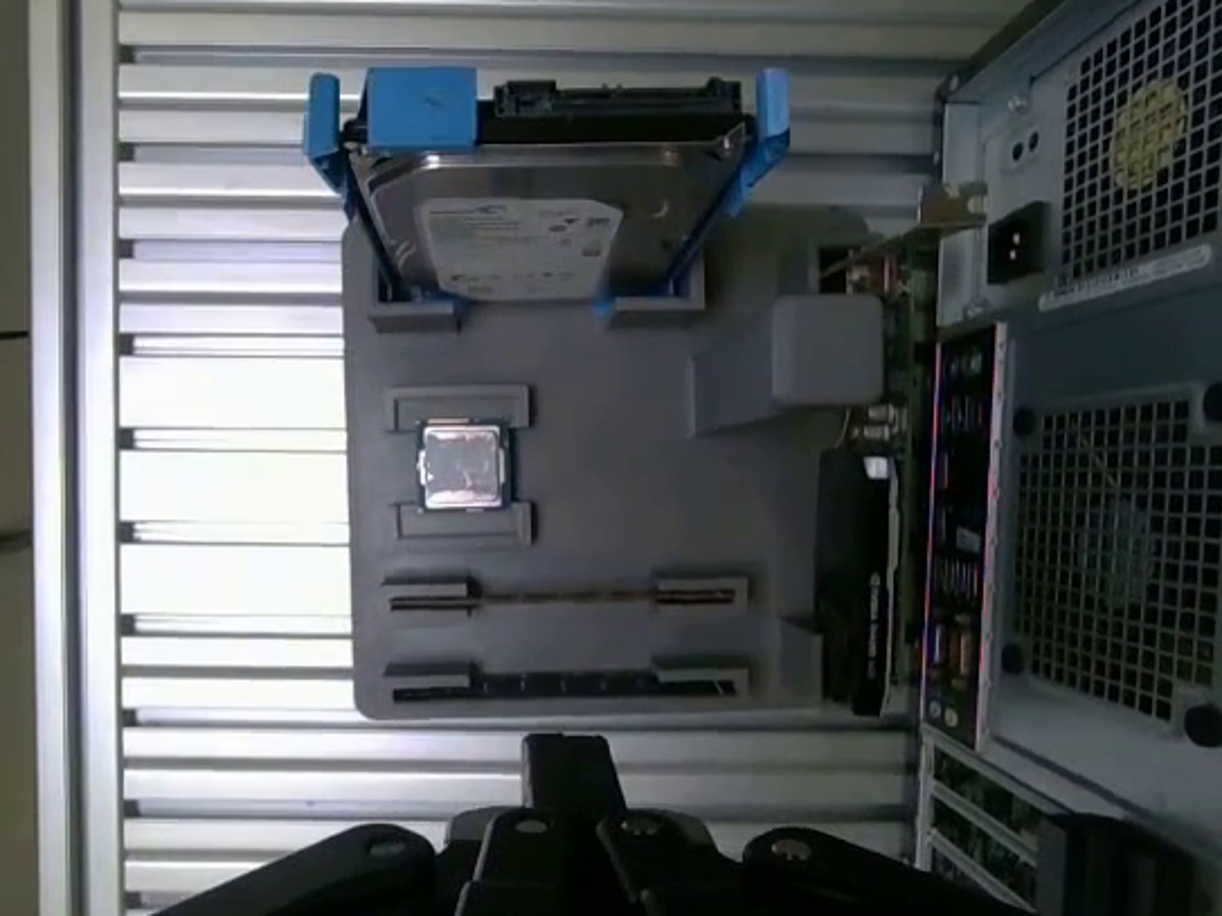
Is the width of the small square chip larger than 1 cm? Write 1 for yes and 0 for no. 1
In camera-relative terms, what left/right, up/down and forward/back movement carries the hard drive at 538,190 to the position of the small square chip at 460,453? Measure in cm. 2.7 left, 6.2 down, 11.6 forward
